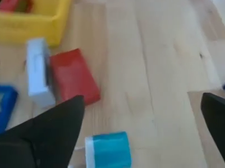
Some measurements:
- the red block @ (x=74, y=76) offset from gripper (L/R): left: 6.5 centimeters
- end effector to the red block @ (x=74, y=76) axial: 7.4 centimeters
